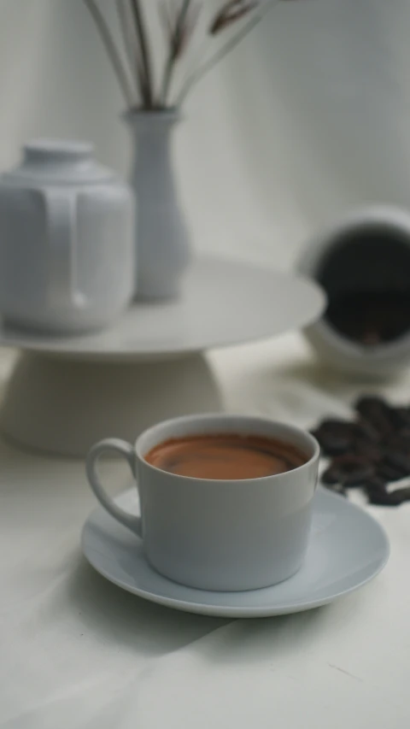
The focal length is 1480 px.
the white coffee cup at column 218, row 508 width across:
7.2 centimeters.
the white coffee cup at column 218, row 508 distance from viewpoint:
60.0 centimeters.
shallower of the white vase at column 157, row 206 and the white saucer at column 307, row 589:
The white saucer.
